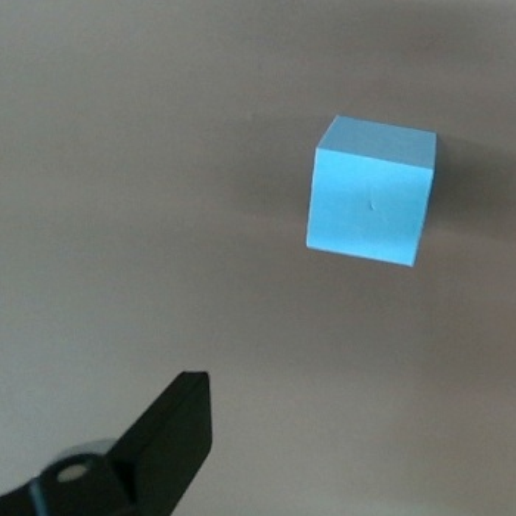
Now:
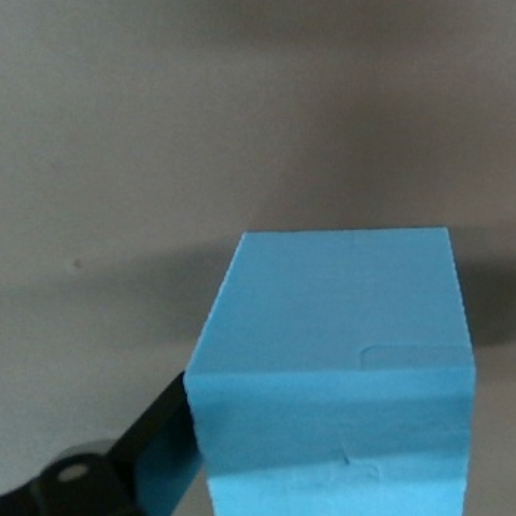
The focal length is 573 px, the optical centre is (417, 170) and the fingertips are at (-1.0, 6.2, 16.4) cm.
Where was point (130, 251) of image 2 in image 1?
[280, 114]
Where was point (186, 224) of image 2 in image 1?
[310, 106]
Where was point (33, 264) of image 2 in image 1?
[231, 111]
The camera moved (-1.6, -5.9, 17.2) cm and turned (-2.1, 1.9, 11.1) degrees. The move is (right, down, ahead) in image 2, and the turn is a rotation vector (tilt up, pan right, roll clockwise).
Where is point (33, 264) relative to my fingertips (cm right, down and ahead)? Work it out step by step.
Match in image 1: (231, 111)
Lens distortion: small
With the camera's turn undone = (231, 111) rotated by (2.1, -1.9, -11.1) degrees = (199, 128)
Disparity in x = 199 − 33 = 166 px
Pixels from centre = 199 − 417 = -218 px
Depth = (focal length × move right − pixels from centre × move ahead) / disparity = (573 × (-1.6) − (-218) × 17.2) / 166 = (-916.8 − (-3749.6)) / 166 = 2832.8 / 166 = 17.1 cm
Right of the camera = (x − centre x) × depth / focal length = (33 − 417) × 17.1 / 573 = -11.5 cm
Down from the camera = (y − centre y) × depth / focal length = (264 − 170) × 17.1 / 573 = 2.8 cm
From the fingertips = (right, down, depth) − fingertips = (-11.5, 2.8, 17.1) − (-1.0, 6.2, 16.4) = (-10.5, -3.4, 0.7) cm
Between the fingers? no
